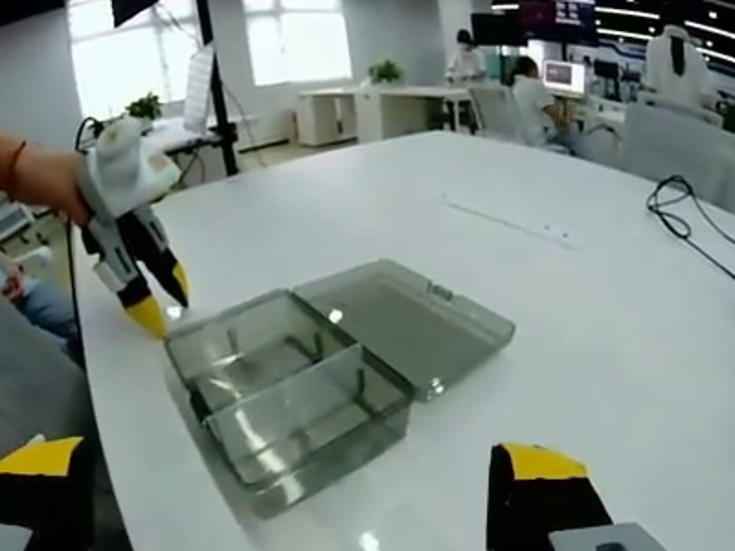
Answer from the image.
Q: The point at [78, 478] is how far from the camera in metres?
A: Estimated at 0.07 m.
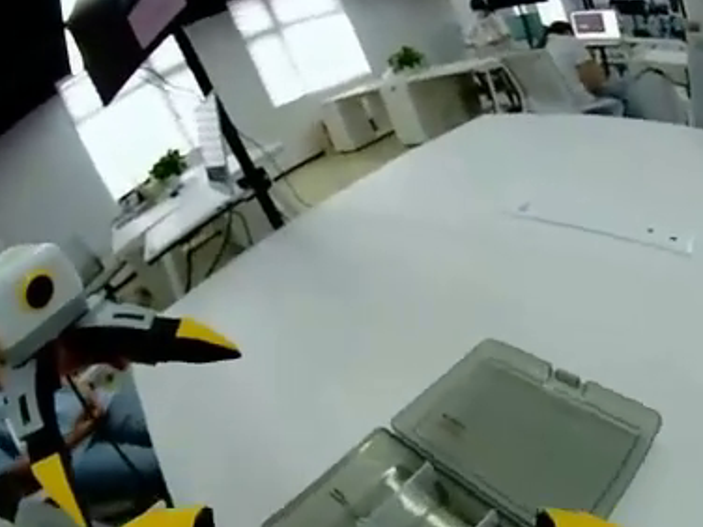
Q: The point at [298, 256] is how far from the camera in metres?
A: Estimated at 0.68 m.
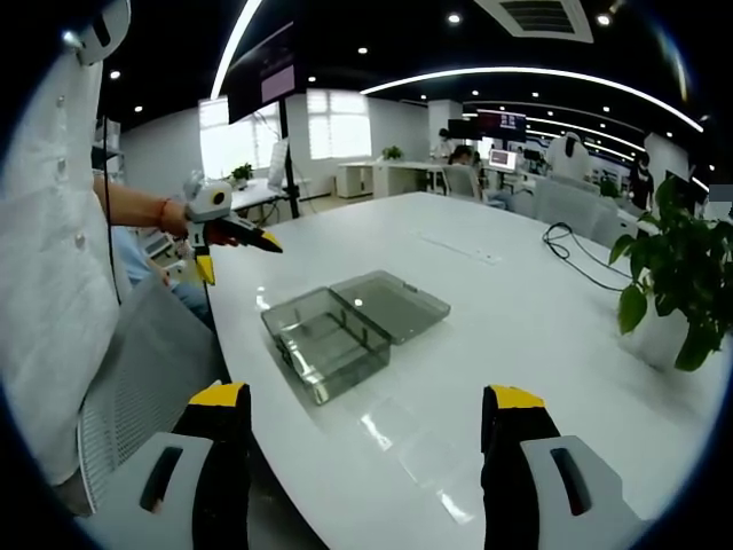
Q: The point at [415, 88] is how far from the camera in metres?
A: Estimated at 4.40 m.
